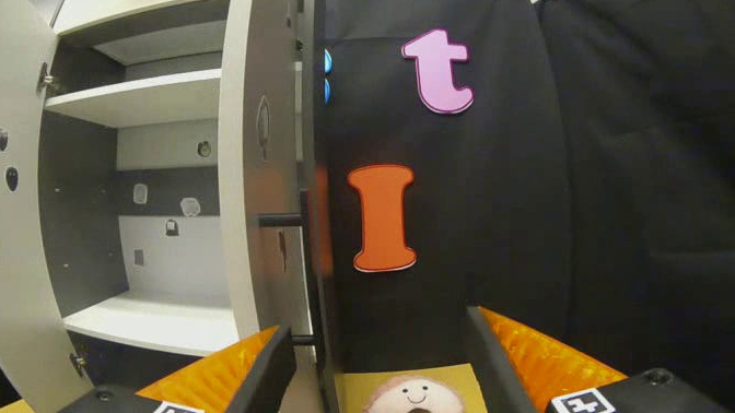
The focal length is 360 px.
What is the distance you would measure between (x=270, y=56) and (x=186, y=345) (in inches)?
19.45

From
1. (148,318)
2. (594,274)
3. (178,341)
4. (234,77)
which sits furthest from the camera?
(594,274)

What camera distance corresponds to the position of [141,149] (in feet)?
2.356

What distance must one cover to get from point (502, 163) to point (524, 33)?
20.50 inches

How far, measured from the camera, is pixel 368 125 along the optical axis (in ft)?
3.139

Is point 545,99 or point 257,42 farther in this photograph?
point 545,99

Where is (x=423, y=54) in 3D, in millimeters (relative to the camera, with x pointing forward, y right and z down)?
(932, 167, -508)

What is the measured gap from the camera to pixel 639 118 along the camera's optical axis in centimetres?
67.8

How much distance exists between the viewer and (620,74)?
0.708 m

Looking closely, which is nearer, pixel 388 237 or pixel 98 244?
pixel 98 244

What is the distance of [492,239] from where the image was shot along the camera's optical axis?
963 millimetres

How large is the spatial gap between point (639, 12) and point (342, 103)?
2.990ft

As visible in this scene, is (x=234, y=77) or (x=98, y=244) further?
(x=98, y=244)

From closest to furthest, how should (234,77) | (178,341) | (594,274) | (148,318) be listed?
(234,77) < (178,341) < (148,318) < (594,274)

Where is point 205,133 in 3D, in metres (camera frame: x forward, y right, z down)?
(0.726, -0.375, -0.183)

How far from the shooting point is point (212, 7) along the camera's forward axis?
451 mm

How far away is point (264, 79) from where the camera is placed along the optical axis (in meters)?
0.244

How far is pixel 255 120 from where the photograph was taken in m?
0.220

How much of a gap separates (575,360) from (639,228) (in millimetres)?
876

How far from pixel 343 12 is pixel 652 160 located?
1026 millimetres

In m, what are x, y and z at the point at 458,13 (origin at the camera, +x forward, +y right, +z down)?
(0.945, 0.298, -0.703)

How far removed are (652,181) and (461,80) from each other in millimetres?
638

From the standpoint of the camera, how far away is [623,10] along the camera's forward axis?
62.1 centimetres
